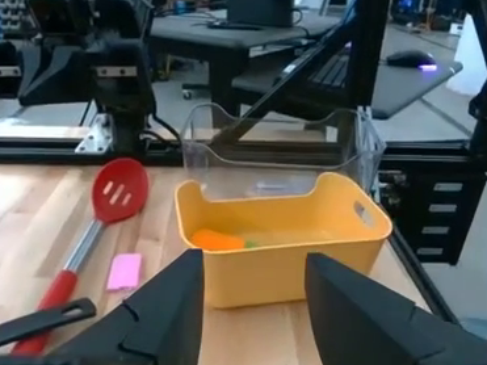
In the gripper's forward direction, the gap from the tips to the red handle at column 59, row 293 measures 11.9 in.
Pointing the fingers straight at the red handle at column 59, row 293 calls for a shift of 7.2 in left and 8.1 in down.
